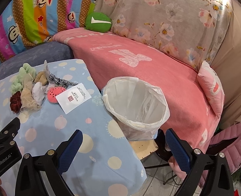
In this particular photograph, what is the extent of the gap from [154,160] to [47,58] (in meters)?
1.342

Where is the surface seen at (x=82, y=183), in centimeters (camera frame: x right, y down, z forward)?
(-8.7, 18.8, 15.5)

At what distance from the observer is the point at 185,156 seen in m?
0.060

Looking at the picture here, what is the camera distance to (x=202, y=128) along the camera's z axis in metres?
0.334

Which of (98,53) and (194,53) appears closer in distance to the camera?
(98,53)

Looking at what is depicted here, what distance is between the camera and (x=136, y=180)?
0.184 m

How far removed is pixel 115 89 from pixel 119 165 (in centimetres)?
31.1

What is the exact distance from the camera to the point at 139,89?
18.05 inches

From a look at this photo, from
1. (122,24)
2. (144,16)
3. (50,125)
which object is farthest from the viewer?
(122,24)

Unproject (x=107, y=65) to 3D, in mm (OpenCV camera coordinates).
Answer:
(-70, -176, 530)

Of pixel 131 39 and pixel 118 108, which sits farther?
pixel 131 39

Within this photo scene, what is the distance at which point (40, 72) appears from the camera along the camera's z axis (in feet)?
1.109

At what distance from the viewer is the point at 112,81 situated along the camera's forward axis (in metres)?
0.409

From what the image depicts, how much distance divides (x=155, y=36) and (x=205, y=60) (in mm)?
554

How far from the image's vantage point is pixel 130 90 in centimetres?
47.7

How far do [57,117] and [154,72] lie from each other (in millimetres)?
497

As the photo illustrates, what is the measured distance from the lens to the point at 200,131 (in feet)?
1.096
